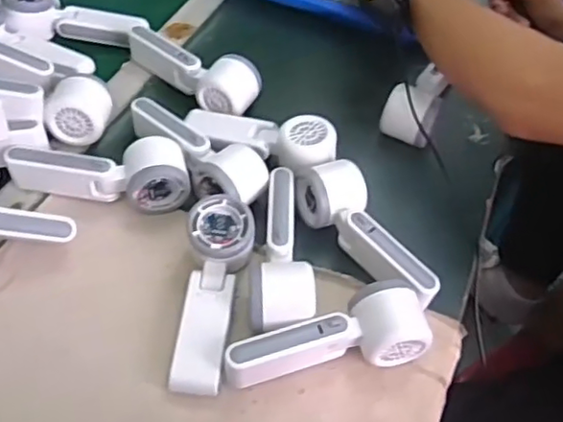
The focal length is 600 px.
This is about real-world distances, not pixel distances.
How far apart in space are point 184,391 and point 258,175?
21.6 cm

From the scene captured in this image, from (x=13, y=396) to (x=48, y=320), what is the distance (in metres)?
0.066

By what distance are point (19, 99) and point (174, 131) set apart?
145 mm

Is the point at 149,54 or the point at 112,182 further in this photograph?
the point at 149,54

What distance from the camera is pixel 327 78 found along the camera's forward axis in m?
0.805

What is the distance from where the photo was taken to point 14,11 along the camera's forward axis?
0.701 m

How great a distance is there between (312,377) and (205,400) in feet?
0.286

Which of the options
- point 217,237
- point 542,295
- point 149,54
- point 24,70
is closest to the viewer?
point 217,237

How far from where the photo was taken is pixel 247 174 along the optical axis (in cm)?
58.0

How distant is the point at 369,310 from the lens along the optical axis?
492 millimetres

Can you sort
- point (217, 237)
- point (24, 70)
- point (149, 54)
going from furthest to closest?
1. point (149, 54)
2. point (24, 70)
3. point (217, 237)

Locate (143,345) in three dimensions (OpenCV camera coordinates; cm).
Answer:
(-11.5, 11.3, 50.1)

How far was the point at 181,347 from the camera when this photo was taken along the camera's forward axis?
1.558ft

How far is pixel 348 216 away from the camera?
0.554m

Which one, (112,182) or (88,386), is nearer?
(88,386)

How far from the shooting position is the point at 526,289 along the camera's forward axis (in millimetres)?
839

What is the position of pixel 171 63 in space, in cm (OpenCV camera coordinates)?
(-12.4, -16.5, 67.3)

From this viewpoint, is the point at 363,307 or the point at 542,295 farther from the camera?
the point at 542,295

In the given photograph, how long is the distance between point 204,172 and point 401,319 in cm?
22.5

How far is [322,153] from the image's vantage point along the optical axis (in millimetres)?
595

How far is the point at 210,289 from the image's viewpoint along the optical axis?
0.507m

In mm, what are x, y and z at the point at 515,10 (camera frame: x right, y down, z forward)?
(302, -259, 773)

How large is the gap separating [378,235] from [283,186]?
0.334 ft
